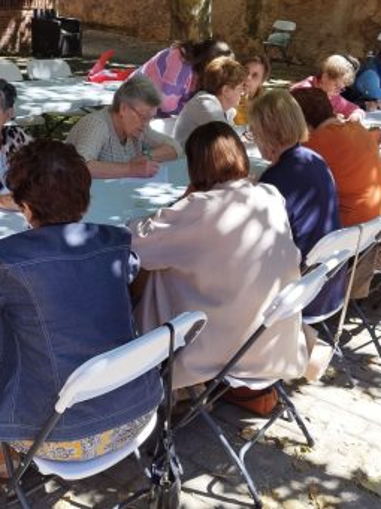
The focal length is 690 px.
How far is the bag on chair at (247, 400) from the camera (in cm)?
347.3
